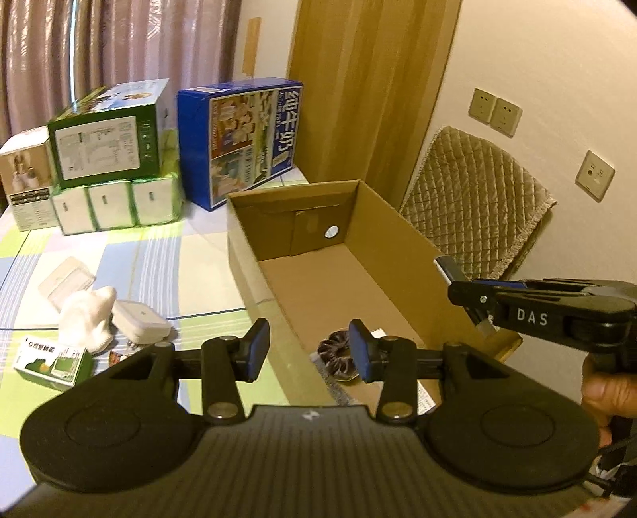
<question>Of the point at column 102, row 248 and the point at column 98, row 301, which one is farther from the camera?
A) the point at column 98, row 301
B) the point at column 102, row 248</question>
<answer>B) the point at column 102, row 248</answer>
<question>hey which is further back, the point at column 338, row 70 or the point at column 84, row 354
A) the point at column 84, row 354
B) the point at column 338, row 70</question>
<answer>B) the point at column 338, row 70</answer>
<question>Depth-wise, the point at column 248, row 41 or the point at column 253, row 133: which comes first?
A) the point at column 248, row 41
B) the point at column 253, row 133</question>
<answer>B) the point at column 253, row 133</answer>
<question>Depth estimate for the point at column 335, row 172, please.
A) 0.11 m
B) 0.87 m
C) 0.43 m
D) 0.22 m</question>
<answer>B) 0.87 m</answer>
<question>How distant is the point at column 253, row 133 from the point at column 102, row 248?
A) 0.36 m
B) 0.17 m
C) 0.08 m</question>
<answer>A) 0.36 m</answer>
